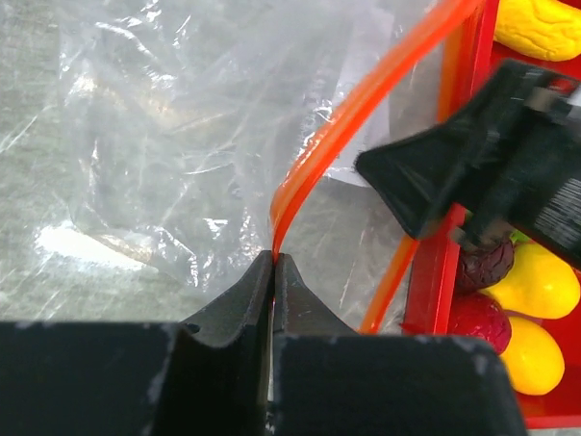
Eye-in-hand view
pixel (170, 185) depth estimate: 33.0 cm
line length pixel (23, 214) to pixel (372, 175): 28.1 cm
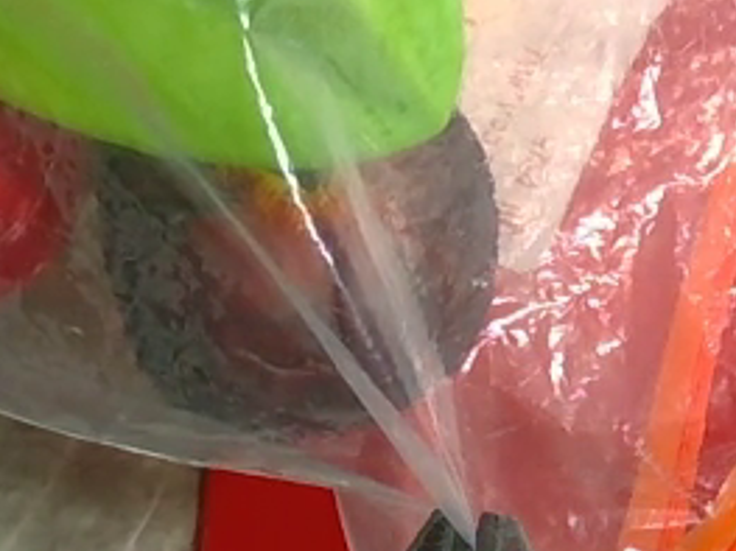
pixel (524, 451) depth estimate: 13.8 cm
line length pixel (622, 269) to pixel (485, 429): 2.9 cm
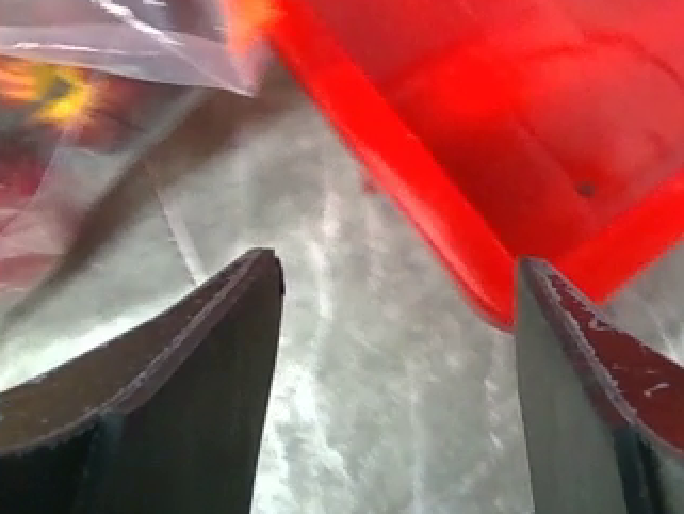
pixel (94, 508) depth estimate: 7.5 cm
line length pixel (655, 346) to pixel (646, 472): 21.8 cm
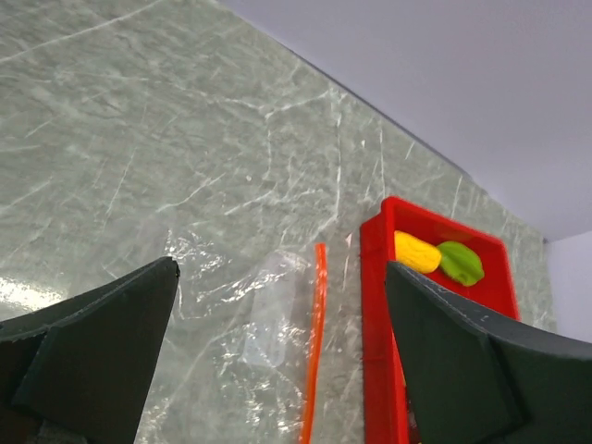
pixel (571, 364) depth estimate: 4.9 cm
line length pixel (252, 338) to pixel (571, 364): 39.2 cm
